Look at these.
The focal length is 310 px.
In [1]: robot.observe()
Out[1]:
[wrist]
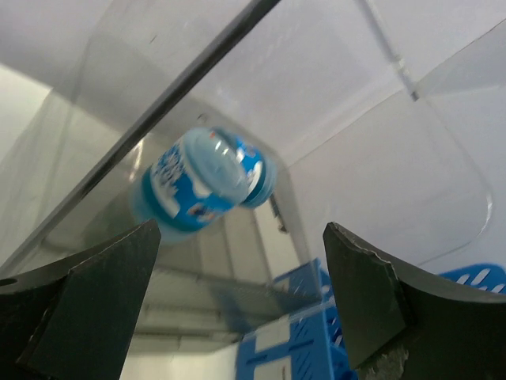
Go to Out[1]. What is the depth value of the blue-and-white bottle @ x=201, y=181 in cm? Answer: Approx. 21.4 cm.
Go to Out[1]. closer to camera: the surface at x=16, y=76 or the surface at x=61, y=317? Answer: The surface at x=61, y=317.
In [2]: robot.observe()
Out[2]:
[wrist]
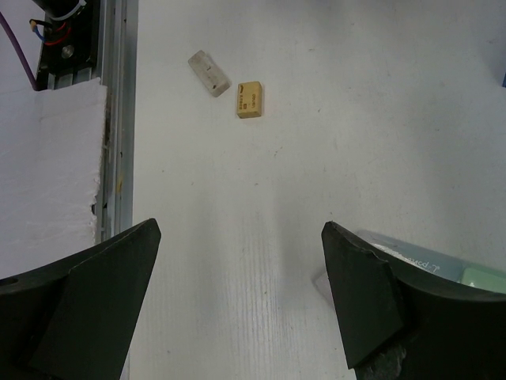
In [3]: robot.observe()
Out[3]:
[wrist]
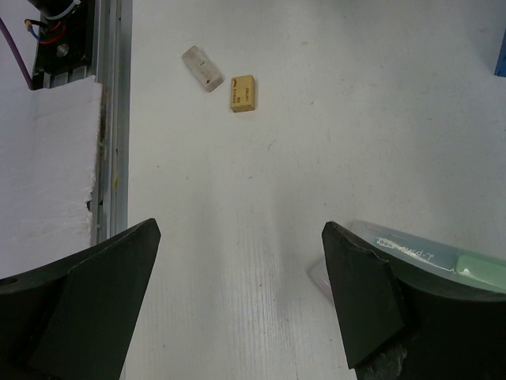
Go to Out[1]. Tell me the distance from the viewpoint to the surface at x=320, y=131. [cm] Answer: Approx. 65.8 cm.
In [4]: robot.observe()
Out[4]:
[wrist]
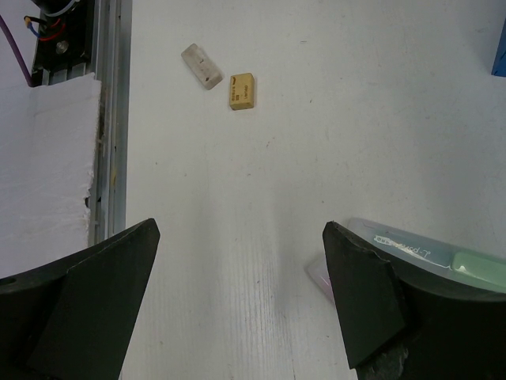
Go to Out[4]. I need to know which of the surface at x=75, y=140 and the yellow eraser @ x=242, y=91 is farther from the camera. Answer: The surface at x=75, y=140.
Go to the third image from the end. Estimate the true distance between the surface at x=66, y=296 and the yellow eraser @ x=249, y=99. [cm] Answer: Approx. 25.1 cm.
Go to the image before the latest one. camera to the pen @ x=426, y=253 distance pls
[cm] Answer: Approx. 21.8 cm.
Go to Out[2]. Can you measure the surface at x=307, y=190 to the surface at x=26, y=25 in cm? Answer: Approx. 48.5 cm.
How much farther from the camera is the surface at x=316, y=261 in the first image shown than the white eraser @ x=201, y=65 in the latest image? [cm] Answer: 7.6 cm.
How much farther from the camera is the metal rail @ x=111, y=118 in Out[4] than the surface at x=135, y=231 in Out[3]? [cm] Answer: 23.7 cm.
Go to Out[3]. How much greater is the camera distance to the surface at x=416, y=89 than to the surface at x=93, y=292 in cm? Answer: Approx. 17.0 cm.
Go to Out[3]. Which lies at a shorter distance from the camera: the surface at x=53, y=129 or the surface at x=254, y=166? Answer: The surface at x=254, y=166.
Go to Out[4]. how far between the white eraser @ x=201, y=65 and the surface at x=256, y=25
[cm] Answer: Approx. 7.3 cm.
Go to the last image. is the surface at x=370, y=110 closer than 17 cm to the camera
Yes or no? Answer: No.
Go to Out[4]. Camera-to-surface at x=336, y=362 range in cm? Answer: Approx. 22.9 cm.
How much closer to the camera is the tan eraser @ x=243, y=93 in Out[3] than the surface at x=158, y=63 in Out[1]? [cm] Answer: 13.4 cm.
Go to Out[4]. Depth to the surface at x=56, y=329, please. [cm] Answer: Approx. 7.5 cm.
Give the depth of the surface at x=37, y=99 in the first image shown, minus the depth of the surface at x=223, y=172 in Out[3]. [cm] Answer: 6.1 cm.
